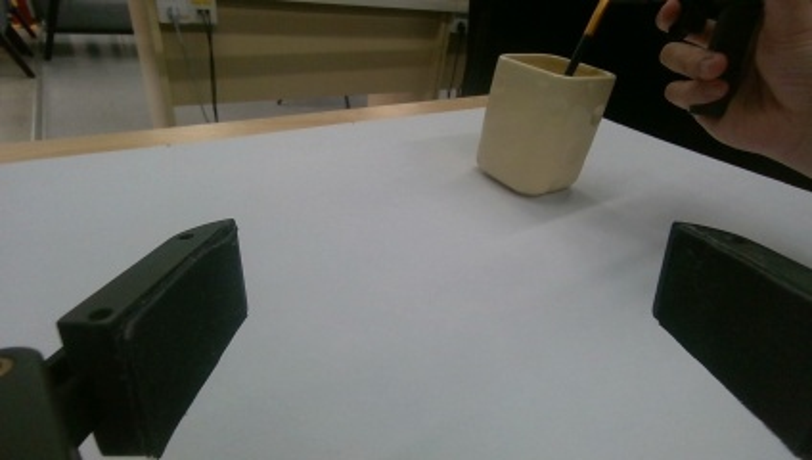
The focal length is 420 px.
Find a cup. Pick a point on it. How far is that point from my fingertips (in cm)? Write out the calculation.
Where the fingertips would meet: at (443, 237), depth ≈ 11.2 cm
Cup: at (544, 108), depth ≈ 33.9 cm
Ahead = object depth - fingertip depth = 33.9 - 11.2 = 22.7 cm
Right of the fingertips ≈ 10.4 cm
Down from the fingertips ≈ -10.2 cm
Straight-line distance = √(ahead² + right² + down²) = √(22.7² + 10.4² + (-10.2)²) = 27.0 cm
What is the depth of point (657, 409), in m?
0.21
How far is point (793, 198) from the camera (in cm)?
46.4
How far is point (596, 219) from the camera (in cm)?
37.1
